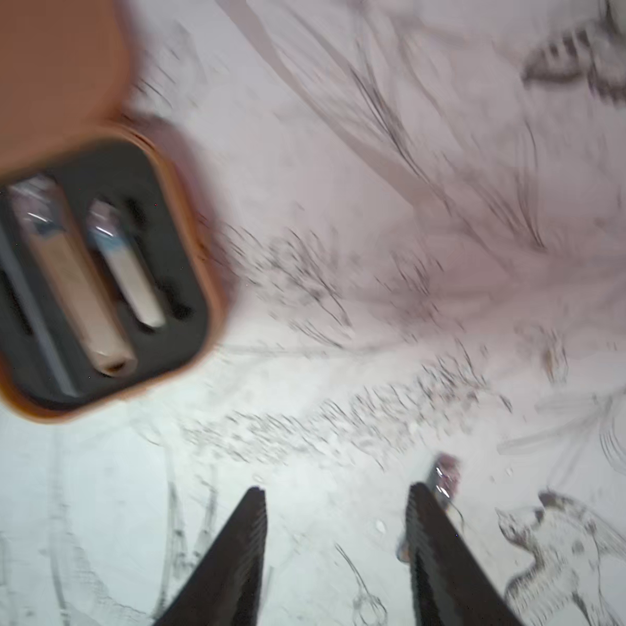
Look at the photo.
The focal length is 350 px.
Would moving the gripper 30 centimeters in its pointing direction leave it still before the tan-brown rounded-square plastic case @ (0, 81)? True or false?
false
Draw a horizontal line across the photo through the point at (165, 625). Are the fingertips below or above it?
In the photo, the fingertips are above the point at (165, 625).
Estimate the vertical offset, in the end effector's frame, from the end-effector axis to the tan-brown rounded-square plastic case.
The up/down offset of the tan-brown rounded-square plastic case from the tool axis, in the gripper's own frame, is 10 centimeters up.
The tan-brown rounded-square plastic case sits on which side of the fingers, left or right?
Relative to the end effector, the tan-brown rounded-square plastic case falls on the left.
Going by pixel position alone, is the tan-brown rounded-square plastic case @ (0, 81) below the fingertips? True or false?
False.
